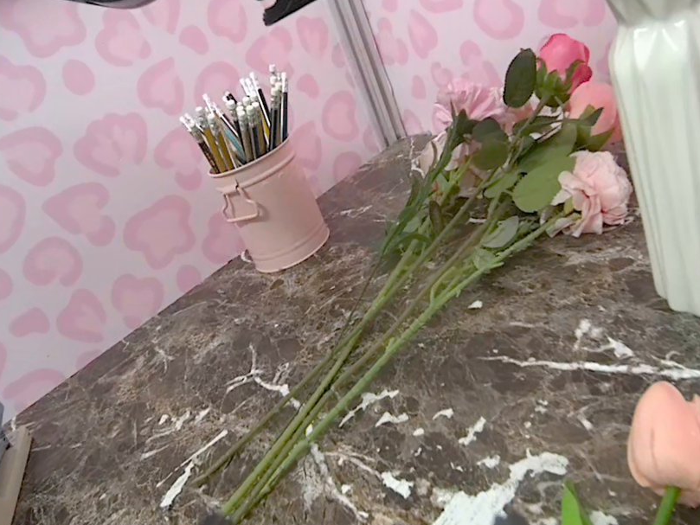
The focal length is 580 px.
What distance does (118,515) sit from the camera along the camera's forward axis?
1.322ft

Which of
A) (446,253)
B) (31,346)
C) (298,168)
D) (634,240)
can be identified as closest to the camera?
(634,240)

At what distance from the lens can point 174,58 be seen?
71.5cm

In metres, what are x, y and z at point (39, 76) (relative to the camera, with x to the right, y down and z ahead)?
(-0.343, -0.194, 0.632)

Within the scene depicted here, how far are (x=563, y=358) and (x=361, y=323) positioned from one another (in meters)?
0.162

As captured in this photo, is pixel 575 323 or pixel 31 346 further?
pixel 31 346

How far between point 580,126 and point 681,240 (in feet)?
0.615

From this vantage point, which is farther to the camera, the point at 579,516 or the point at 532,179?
the point at 532,179

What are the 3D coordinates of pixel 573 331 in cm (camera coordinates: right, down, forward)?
(14.1, 3.9, 36.8)

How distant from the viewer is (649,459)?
24.6 centimetres

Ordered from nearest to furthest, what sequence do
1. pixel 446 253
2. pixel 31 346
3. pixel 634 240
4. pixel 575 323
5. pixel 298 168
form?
pixel 575 323 < pixel 634 240 < pixel 446 253 < pixel 298 168 < pixel 31 346

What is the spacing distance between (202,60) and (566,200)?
1.653 feet

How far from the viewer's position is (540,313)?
0.395m

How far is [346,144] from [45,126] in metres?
0.412

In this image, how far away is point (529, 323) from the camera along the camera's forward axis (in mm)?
390

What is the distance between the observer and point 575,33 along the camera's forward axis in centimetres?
61.6

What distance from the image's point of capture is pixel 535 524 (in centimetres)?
27.6

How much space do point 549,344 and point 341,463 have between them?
0.478ft

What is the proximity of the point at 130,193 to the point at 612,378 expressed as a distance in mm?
579

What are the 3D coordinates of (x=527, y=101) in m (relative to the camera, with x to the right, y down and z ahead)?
(0.167, -0.142, 0.535)

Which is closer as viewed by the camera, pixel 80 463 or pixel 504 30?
pixel 80 463

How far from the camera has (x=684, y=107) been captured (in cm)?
27.8

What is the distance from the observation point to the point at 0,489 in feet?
1.521
